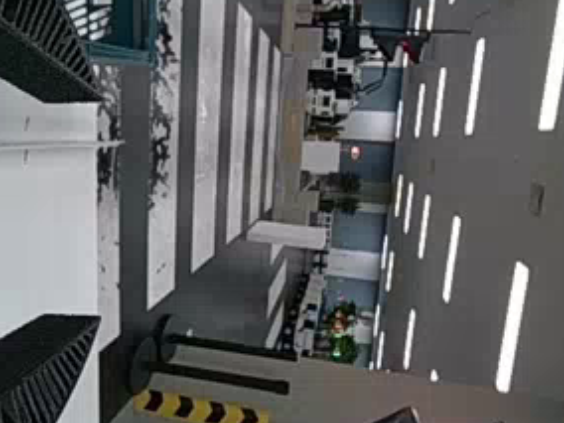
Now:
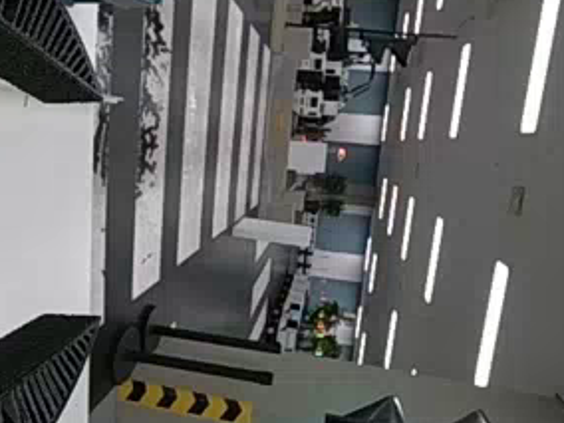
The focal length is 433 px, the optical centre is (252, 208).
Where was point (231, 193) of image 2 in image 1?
[244, 198]
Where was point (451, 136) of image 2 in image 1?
[467, 132]
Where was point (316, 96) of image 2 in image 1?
[328, 95]
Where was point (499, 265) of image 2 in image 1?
[519, 265]
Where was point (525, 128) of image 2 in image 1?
[543, 125]
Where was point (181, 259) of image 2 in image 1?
[195, 266]
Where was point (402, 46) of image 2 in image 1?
[413, 43]
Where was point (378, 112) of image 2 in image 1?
[392, 108]
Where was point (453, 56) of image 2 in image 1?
[468, 51]
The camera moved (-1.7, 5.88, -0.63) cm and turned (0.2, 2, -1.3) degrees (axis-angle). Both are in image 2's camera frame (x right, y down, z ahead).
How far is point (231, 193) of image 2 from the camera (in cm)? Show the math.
Same point in image 1: (244, 198)
Lens distortion: small
Corrected for the turn = (244, 198) rotated by (-0.2, -2, 1.3) degrees = (229, 199)
Parallax in y = 199 - 193 = 6 px, too small to triangulate
Estimated depth: about 480.5 cm
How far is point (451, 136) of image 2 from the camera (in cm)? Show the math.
Same point in image 1: (467, 132)
Lens distortion: small
Corrected for the turn = (467, 132) rotated by (-0.2, -2, 1.3) degrees = (450, 139)
Parallax in y = 139 - 136 = 3 px, too small to triangulate
Estimated depth: about 607.0 cm
